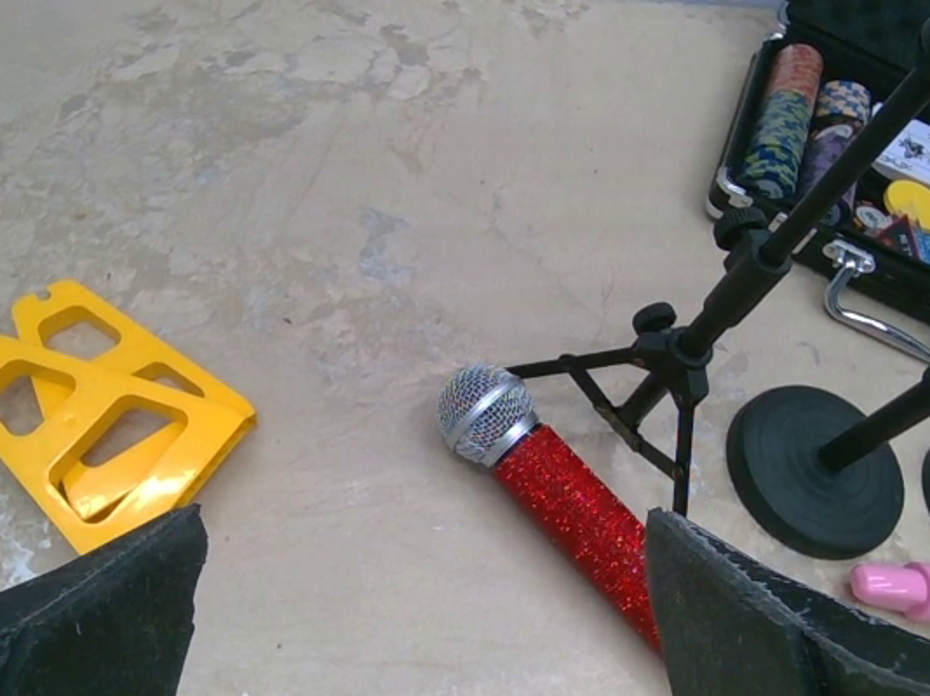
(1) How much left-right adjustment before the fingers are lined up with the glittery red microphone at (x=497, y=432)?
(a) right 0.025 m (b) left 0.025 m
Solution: a
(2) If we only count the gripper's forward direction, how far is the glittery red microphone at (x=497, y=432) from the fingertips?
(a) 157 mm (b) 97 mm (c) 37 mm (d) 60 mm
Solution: a
